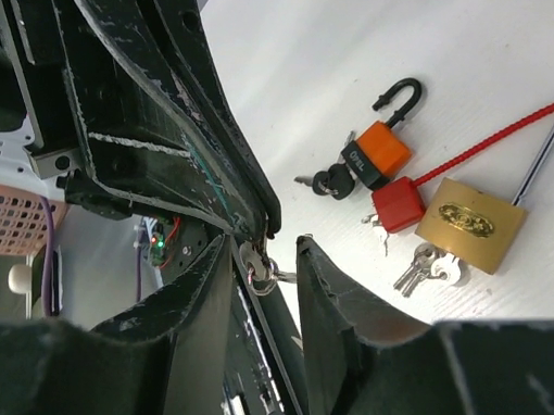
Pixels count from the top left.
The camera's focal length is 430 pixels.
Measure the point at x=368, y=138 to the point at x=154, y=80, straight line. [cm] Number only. 23.5
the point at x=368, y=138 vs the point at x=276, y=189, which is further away point at x=276, y=189
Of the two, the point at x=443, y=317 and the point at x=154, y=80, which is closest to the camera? point at x=154, y=80
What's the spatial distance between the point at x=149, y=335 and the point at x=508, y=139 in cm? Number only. 28.4
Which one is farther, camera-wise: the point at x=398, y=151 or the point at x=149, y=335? point at x=398, y=151
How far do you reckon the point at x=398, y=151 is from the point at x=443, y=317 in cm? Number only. 12.3
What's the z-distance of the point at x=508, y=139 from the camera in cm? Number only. 28.2
